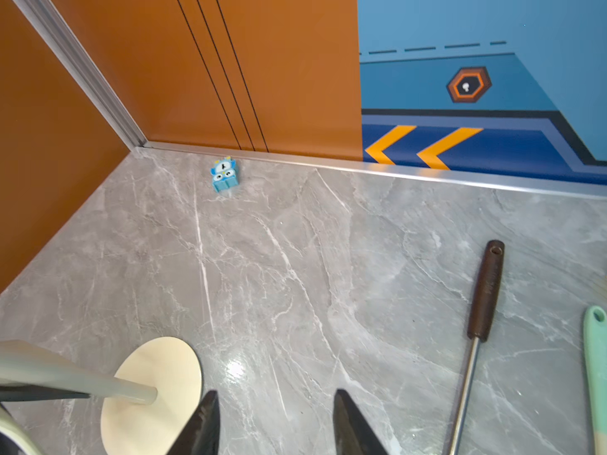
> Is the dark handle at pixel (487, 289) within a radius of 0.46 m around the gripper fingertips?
Yes.
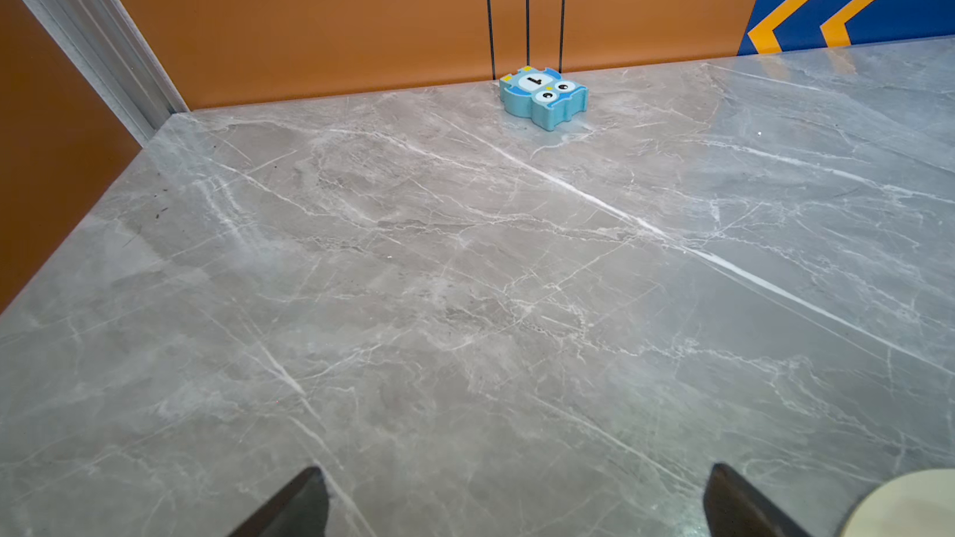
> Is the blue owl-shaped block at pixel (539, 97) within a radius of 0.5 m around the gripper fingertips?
Yes.
